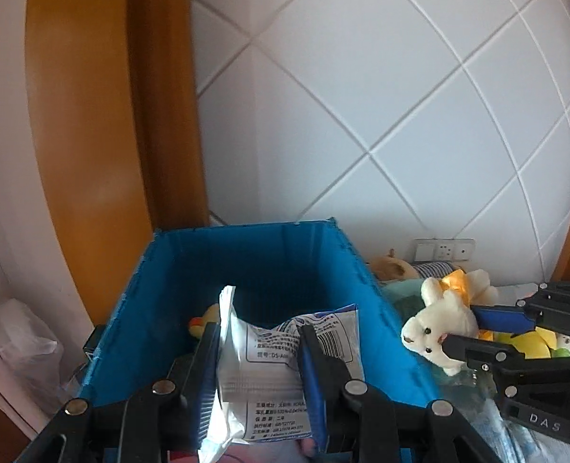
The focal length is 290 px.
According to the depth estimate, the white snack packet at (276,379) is 4.1 inches from the camera.
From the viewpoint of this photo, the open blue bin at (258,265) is 26.4 inches away.
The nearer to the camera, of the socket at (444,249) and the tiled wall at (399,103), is the tiled wall.
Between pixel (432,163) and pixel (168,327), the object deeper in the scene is pixel (432,163).
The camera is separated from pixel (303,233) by 26.1 inches.
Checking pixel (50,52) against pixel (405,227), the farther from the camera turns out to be pixel (405,227).
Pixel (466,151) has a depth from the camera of 29.0 inches.
